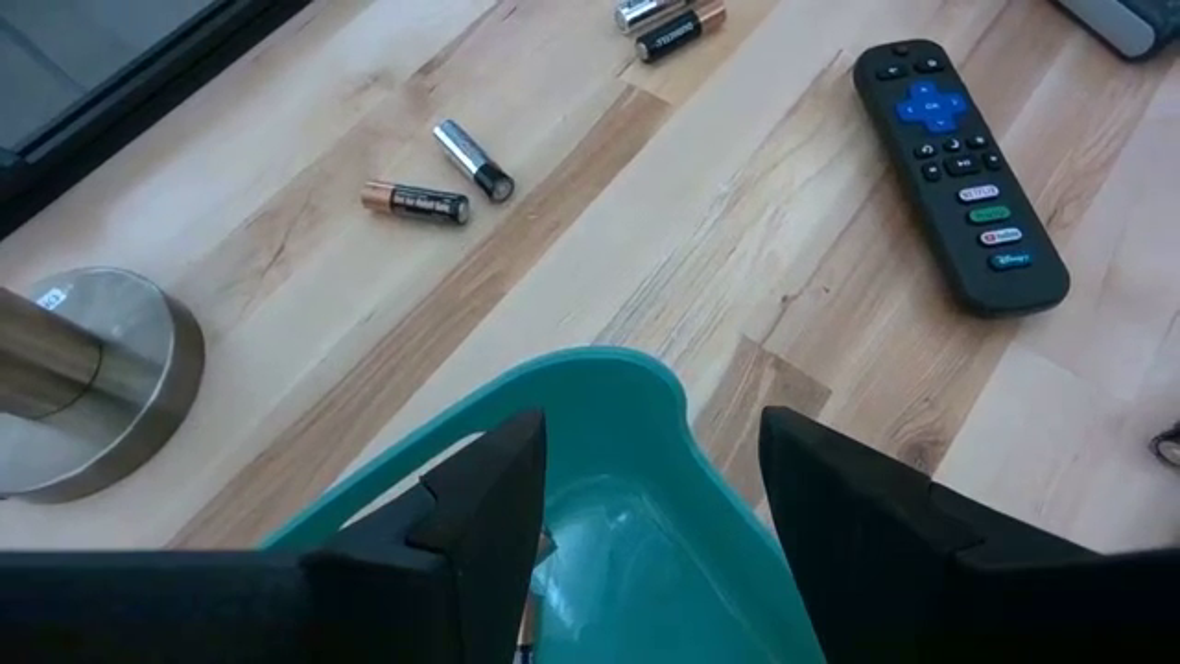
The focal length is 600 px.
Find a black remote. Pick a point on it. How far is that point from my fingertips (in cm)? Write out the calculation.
Where the fingertips would meet: at (651, 442), depth: about 11.0 cm
Black remote: at (998, 257), depth: about 22.3 cm
Forward = object depth - fingertip depth = 22.3 - 11.0 = 11.3 cm
Right of the fingertips: about 14.2 cm
Down from the fingertips: about -5.0 cm
Straight-line distance = sqrt(forward^2 + right^2 + down^2) = sqrt(11.3^2 + 14.2^2 + (-5.0)^2) = 18.8 cm
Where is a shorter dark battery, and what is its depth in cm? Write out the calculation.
Position in the image: (395, 200)
Edges: (361, 193), (469, 211)
Size in pixels = sqrt((469 - 361)^2 + (211 - 193)^2) = 109 px
Actual size: about 5.2 cm
Distance from the camera = focal length * actual size / size in pixels = 600 * 5.2 / 109 = 28.6 cm
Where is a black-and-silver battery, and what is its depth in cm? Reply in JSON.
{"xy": [469, 157], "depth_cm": 27.6}
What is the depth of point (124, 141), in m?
0.311
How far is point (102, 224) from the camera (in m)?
0.289
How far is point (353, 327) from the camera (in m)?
0.256
